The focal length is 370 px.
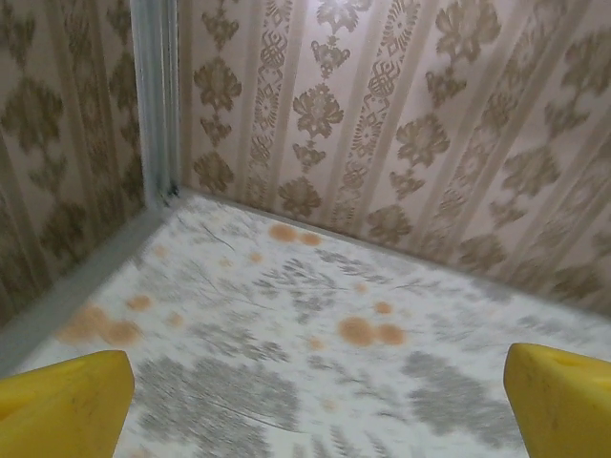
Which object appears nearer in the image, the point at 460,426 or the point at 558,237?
the point at 460,426

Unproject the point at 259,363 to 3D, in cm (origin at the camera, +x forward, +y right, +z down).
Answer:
(36.2, -4.8, 13.0)

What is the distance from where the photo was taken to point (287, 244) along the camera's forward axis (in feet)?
1.68

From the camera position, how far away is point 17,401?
0.235 feet

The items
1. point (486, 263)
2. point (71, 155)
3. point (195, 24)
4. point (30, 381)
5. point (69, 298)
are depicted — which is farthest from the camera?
point (486, 263)

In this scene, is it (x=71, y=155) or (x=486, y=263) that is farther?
(x=486, y=263)

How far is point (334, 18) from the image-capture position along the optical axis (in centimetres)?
43.0

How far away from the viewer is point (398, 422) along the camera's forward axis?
34.1cm

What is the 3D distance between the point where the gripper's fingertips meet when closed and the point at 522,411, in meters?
0.05

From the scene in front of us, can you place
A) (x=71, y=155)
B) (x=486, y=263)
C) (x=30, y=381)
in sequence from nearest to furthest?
(x=30, y=381) → (x=71, y=155) → (x=486, y=263)

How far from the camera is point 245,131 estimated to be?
533 millimetres

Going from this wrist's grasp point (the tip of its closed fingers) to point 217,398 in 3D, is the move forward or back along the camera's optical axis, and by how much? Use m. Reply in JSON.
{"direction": "forward", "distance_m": 0.234}

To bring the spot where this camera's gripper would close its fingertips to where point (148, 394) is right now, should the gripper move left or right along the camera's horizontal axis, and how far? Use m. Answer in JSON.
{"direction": "left", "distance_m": 0.140}

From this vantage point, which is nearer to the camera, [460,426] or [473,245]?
[460,426]

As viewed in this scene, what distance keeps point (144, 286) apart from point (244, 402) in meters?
0.17

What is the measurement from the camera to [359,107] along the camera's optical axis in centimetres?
47.7

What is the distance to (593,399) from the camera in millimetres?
65

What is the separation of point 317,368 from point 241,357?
0.08 m

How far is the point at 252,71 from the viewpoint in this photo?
48.5 cm

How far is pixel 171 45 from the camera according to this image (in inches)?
18.80

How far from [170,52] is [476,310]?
521 millimetres

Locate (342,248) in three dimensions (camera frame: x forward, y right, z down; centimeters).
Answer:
(53.0, 4.8, 2.7)

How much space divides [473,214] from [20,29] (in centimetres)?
53.9

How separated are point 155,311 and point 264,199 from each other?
0.26m

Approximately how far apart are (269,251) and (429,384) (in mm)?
247

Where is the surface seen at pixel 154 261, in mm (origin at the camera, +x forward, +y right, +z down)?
(440, -184, 38)

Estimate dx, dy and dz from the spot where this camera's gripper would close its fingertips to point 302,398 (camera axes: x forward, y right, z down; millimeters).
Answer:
(249, -8, 122)
